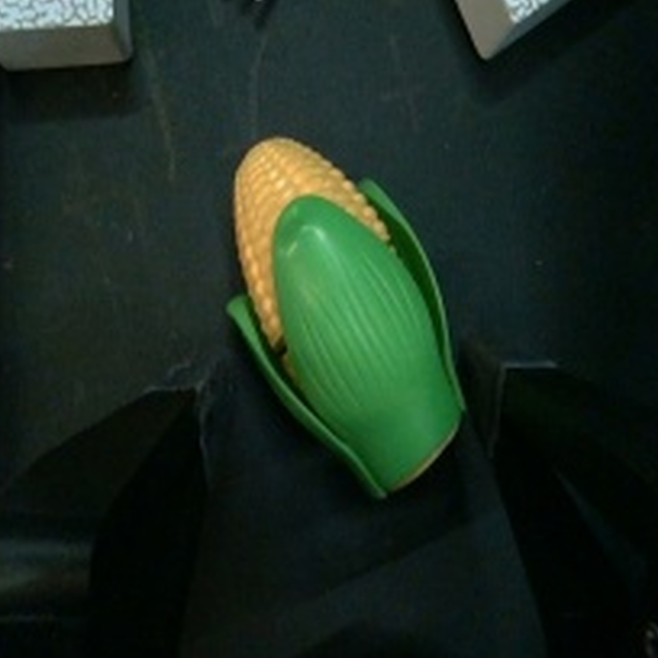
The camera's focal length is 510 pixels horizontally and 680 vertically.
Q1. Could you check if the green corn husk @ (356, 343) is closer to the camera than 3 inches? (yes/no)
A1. no

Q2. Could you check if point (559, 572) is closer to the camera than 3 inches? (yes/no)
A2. no

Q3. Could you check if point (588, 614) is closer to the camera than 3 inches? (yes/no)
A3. no

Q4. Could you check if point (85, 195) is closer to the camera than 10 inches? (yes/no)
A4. yes

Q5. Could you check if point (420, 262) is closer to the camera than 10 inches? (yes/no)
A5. yes

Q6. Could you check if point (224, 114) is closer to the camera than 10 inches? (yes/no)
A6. yes

